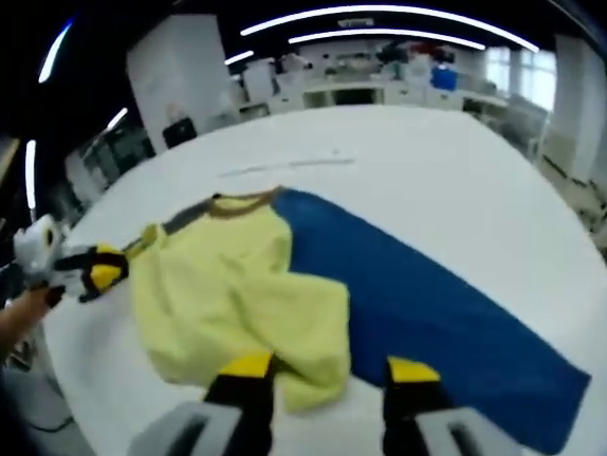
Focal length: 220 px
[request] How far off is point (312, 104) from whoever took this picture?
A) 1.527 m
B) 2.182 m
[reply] B
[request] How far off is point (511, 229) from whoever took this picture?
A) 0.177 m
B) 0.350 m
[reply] A
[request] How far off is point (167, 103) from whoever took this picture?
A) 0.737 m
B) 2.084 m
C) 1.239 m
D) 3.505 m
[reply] B
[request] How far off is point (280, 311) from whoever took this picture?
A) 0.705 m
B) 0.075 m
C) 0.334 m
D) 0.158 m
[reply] D
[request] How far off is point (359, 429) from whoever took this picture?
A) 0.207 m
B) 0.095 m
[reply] B
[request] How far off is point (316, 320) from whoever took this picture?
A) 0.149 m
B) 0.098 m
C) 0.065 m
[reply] A
